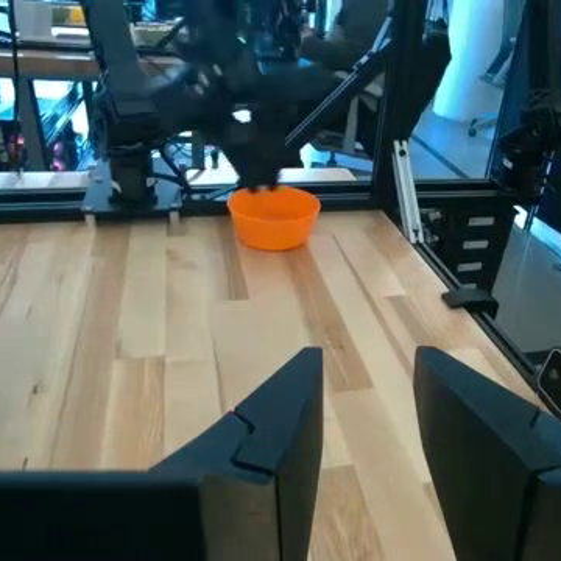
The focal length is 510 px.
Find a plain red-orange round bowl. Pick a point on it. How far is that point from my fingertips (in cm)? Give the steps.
Where the fingertips would meet: at (373, 373), depth ≈ 11.0 cm
Plain red-orange round bowl: at (279, 234), depth ≈ 62.8 cm
Forward = object depth − fingertip depth = 62.8 − 11.0 = 51.8 cm
Right of the fingertips ≈ -6.8 cm
Down from the fingertips ≈ -8.2 cm
Distance = √(forward² + right² + down²) = √(51.8² + (-6.8)² + (-8.2)²) = 52.9 cm
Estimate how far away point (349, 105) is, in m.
0.729
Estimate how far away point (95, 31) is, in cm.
58.2
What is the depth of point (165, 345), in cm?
46.8
